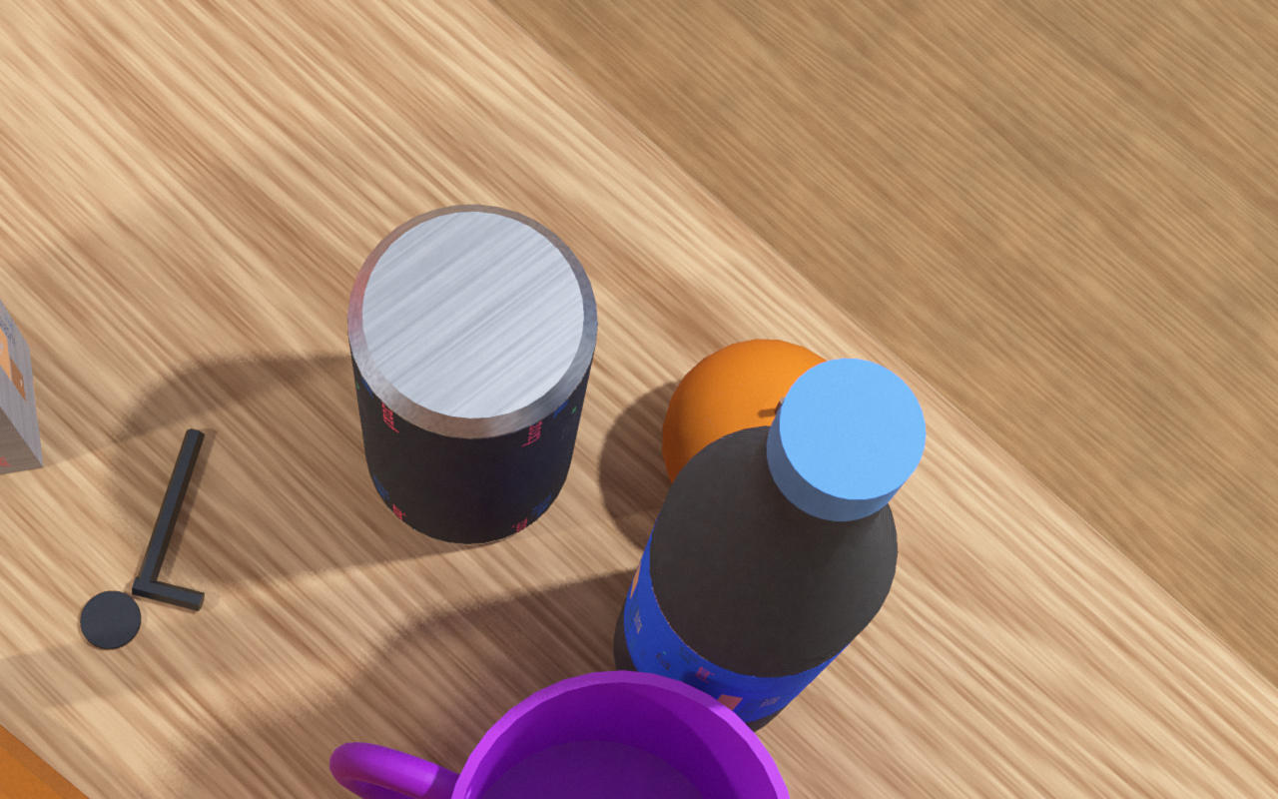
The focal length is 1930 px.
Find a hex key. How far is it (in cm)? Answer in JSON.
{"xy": [166, 529], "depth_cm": 59.8}
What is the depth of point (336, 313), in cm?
63.1
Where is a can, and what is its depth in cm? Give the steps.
Location: (470, 369)
Opposite edges: (357, 390), (592, 356)
Span in pixels = sqrt((592 - 357)^2 + (390 - 356)^2) = 237 px
Physical span ≈ 6.3 cm
Distance from the camera = focal length * physical span / span in pixels = 1930 * 6.3 / 237 = 51.3 cm
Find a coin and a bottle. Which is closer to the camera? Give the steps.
Coin: at (110, 620), depth ≈ 59.1 cm
Bottle: at (776, 543), depth ≈ 42.7 cm
Depths: 42.7 < 59.1
Closer: bottle
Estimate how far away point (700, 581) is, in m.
0.458
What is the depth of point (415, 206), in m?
0.645
